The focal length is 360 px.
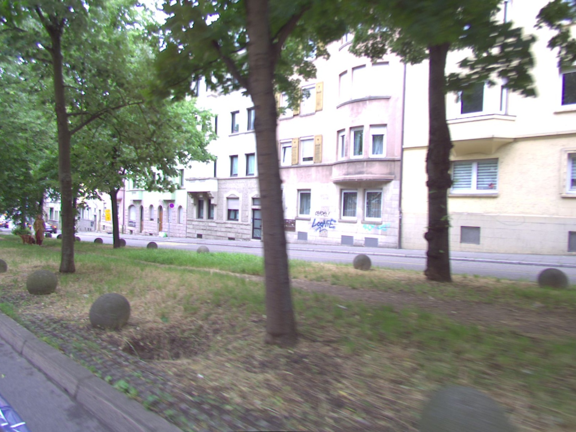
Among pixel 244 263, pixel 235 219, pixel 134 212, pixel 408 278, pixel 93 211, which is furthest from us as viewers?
pixel 93 211

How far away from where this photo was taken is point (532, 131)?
15037mm

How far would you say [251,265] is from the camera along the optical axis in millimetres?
9585

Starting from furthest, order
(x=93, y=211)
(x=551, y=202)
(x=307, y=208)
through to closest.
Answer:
(x=93, y=211) > (x=307, y=208) > (x=551, y=202)

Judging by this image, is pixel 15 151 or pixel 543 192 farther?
pixel 15 151

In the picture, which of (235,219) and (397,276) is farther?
(235,219)

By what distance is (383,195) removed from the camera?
24283mm

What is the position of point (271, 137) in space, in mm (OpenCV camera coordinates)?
(-162, -751, 3527)

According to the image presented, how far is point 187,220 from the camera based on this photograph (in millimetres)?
30569

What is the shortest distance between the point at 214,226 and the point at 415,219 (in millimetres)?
15828

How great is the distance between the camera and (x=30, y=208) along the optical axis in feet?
77.6

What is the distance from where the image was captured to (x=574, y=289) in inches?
254

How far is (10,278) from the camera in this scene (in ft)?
26.9

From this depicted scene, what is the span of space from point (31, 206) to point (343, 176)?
960 inches

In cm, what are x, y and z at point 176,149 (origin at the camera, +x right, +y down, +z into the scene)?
(-304, -177, 968)

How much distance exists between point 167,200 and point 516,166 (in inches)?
1047

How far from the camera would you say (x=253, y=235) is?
84.1 feet

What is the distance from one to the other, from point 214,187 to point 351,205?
461 inches

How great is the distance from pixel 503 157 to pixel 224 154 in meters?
18.4

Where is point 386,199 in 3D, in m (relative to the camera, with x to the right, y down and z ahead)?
(6.54, -1.05, 24.25)

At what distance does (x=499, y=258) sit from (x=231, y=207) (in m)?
18.2

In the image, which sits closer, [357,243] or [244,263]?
[244,263]

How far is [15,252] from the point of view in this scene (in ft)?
48.1
